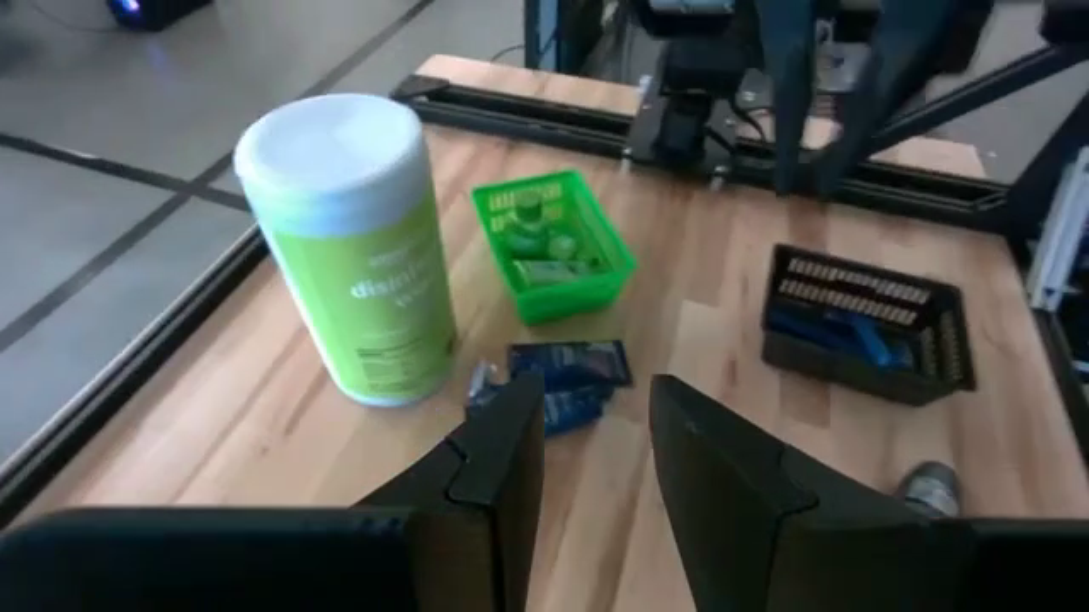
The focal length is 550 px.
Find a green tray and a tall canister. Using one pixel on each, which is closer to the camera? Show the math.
Green tray: at (587, 294), depth ≈ 48.1 cm
Tall canister: at (330, 155), depth ≈ 30.1 cm
Compare the depths: 30.1 < 48.1
Closer to the camera: tall canister
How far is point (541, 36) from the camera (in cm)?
171.4
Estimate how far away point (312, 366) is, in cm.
46.4
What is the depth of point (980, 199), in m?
0.597
